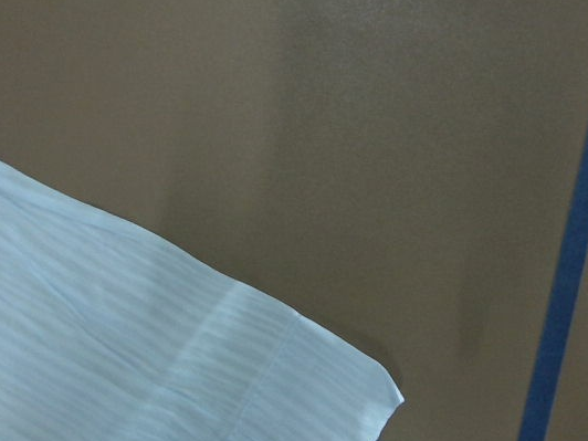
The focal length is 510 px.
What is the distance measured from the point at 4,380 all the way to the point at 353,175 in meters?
0.15

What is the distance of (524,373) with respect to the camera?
194 mm

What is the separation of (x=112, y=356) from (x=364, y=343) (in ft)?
0.32

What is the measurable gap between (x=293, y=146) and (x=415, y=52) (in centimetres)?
5.9

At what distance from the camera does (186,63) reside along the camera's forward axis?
0.20 meters

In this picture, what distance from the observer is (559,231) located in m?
0.19

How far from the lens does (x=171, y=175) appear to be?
19.7 cm

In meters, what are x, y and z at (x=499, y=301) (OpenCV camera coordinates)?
(0.078, 0.031, 0.194)

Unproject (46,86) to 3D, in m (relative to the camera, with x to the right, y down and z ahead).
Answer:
(-0.095, -0.052, 0.198)

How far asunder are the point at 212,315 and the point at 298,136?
7.5 centimetres

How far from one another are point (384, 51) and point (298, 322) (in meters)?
0.11

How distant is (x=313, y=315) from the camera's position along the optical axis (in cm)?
19.6

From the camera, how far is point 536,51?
0.640ft

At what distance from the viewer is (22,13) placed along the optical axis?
19.9 cm

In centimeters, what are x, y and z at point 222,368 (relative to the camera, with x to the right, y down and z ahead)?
(-2.7, 5.6, 19.3)

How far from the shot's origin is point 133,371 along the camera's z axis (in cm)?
19.3

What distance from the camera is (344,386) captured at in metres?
0.19
